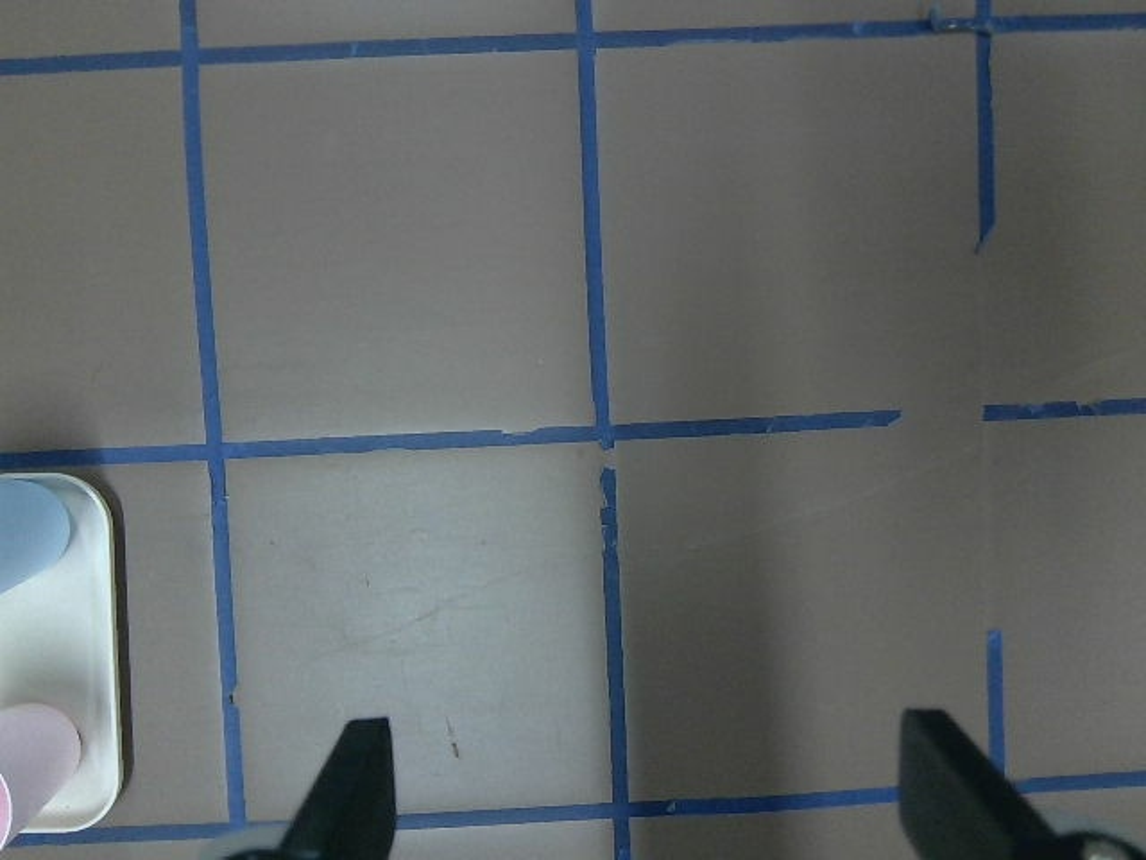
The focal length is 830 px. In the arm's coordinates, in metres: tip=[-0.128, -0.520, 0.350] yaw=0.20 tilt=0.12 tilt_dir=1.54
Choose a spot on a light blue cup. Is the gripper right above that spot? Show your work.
Light blue cup: pixel (27, 534)
Going straight down, the gripper lands at: (588, 526)
Gap right in the image ≈ -0.313 m
Gap up in the image ≈ 0.008 m
Image right, in the arm's axes = (cos(yaw), sin(yaw)) = (cos(0.20), sin(0.20)) = (0.980, 0.199)
Image up, in the arm's axes = (-sin(yaw), cos(yaw)) = (-0.199, 0.980)
Move = gap right × image right + gap up × image up = -0.313 × (0.980, 0.199) + 0.008 × (-0.199, 0.980) = (-0.308, -0.054) m
Goal = tip + move = (-0.128, -0.520) + (-0.308, -0.054) = (-0.436, -0.574) m
Distance to move = √((-0.308)² + (-0.054)²) = 0.313 m
Lined up (within 0.02 m)? 0.313 ≥ 0.02, so no
